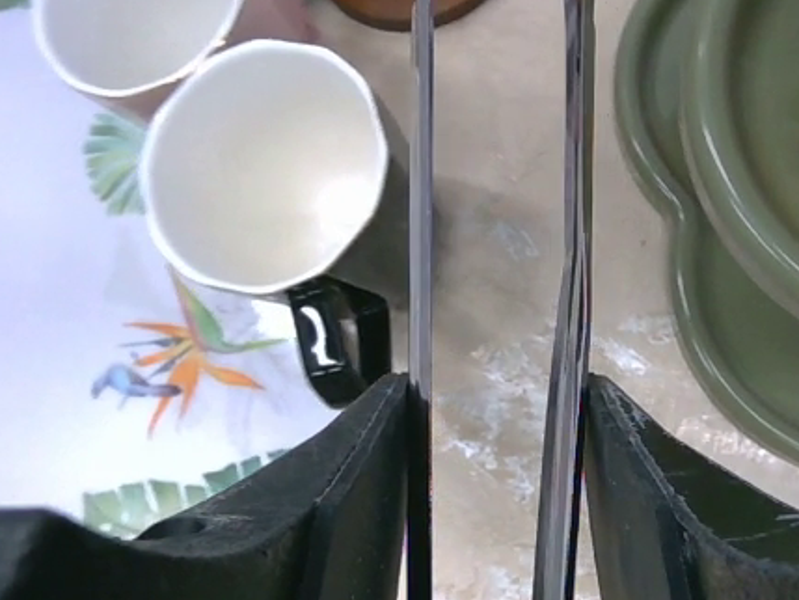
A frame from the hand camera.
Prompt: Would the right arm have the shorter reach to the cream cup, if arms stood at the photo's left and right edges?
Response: No

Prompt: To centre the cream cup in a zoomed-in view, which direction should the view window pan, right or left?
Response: Left

